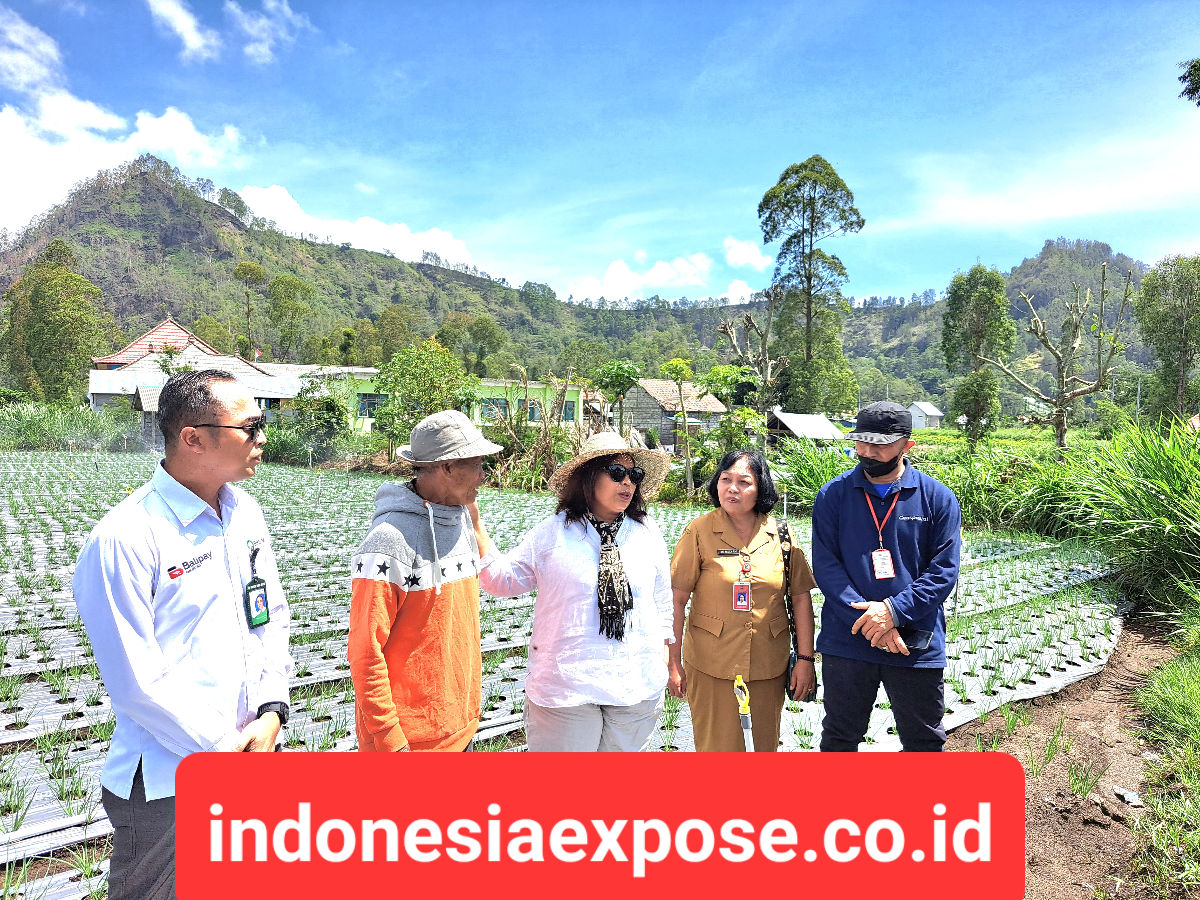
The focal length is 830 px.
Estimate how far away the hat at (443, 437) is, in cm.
232.0
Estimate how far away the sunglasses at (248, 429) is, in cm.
180.0
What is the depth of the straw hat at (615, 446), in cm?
250.0
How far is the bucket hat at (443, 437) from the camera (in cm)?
232.0
